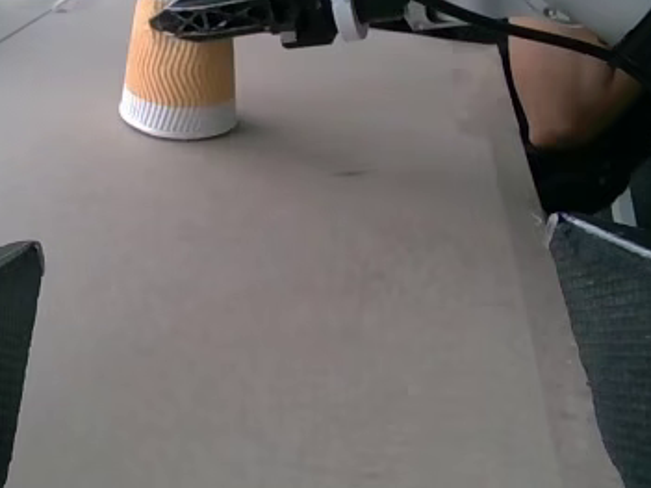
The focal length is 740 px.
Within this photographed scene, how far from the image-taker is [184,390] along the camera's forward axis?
0.868 ft

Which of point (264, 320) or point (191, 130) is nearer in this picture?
point (264, 320)

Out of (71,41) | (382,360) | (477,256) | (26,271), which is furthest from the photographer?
(71,41)

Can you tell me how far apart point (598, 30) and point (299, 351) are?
20.5cm

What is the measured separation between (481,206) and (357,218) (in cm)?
7.4

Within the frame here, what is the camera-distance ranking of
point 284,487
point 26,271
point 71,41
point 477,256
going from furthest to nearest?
point 71,41, point 477,256, point 284,487, point 26,271

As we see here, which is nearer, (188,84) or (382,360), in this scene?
(382,360)

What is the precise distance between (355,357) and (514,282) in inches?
3.97

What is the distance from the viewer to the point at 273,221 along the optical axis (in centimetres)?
37.1

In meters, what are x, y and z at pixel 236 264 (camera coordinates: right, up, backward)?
(-0.041, -0.010, -0.337)

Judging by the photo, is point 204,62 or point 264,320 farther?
point 204,62

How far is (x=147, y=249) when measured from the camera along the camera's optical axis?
0.335 m

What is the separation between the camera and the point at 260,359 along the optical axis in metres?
0.286

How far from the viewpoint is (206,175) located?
0.401 metres

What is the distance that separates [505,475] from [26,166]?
0.924 ft

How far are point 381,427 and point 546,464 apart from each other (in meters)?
0.057

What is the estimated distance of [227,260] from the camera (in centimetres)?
33.7

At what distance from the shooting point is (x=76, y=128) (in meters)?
0.425

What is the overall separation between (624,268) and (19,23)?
1.890ft

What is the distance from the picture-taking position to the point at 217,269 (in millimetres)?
330

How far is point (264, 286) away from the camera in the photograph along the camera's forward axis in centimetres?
32.5

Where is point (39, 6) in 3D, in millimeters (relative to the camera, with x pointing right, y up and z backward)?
(-244, 204, -595)

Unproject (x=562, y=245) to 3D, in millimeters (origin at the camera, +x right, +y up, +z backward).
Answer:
(33, 0, -107)
